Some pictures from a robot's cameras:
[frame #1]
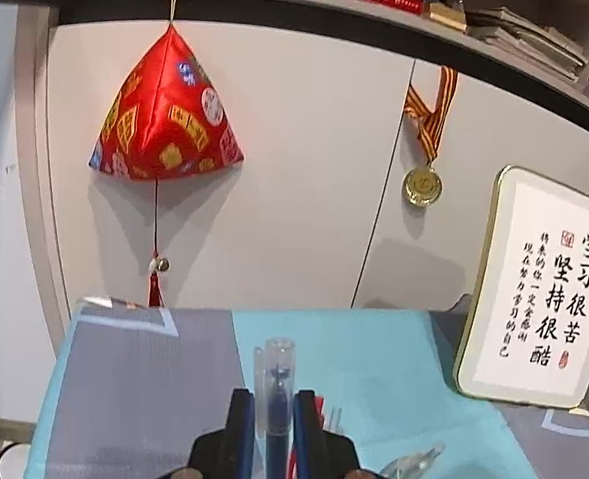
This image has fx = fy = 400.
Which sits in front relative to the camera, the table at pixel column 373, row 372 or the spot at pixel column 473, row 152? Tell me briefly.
the table at pixel column 373, row 372
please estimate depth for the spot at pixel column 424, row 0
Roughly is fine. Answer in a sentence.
It's 518 mm away.
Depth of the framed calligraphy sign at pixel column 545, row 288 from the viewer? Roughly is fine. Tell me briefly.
About 360 mm from the camera.
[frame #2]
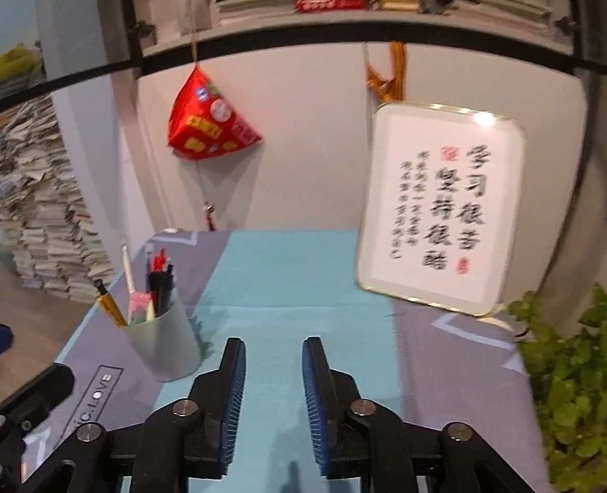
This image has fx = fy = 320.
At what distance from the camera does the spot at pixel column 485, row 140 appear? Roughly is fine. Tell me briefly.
324 mm, roughly.
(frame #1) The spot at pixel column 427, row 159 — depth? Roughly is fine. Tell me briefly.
Roughly 598 mm from the viewpoint.
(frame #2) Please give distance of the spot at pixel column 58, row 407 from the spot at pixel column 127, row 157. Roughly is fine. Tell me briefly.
Somewhere around 597 mm.
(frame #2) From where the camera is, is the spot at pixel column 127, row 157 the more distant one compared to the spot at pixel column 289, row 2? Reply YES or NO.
YES
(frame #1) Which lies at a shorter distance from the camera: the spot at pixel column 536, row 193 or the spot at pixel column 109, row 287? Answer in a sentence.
The spot at pixel column 536, row 193 is closest.
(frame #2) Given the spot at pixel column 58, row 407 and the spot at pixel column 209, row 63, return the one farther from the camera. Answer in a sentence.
I'd go with the spot at pixel column 209, row 63.
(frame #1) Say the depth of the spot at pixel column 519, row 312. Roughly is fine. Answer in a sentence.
The camera is 361 mm from the spot at pixel column 519, row 312.
